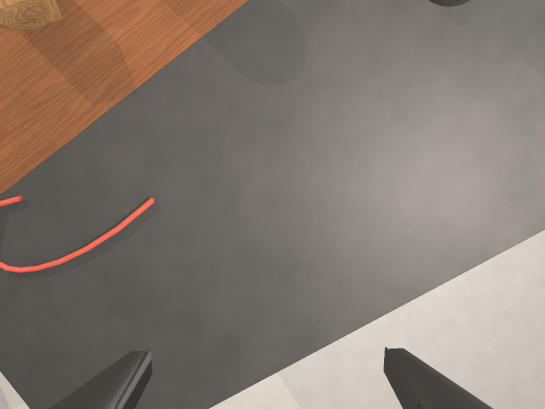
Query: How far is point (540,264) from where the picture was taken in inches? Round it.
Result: 43 inches
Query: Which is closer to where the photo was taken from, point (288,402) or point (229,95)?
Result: Point (229,95)
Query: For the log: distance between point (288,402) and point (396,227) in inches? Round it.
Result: 40 inches
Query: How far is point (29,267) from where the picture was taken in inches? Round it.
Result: 15 inches
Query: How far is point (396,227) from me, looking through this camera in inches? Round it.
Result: 15 inches
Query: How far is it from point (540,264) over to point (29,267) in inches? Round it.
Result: 54 inches
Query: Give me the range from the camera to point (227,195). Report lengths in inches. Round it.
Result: 15 inches
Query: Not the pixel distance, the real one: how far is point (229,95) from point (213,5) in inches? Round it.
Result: 4 inches
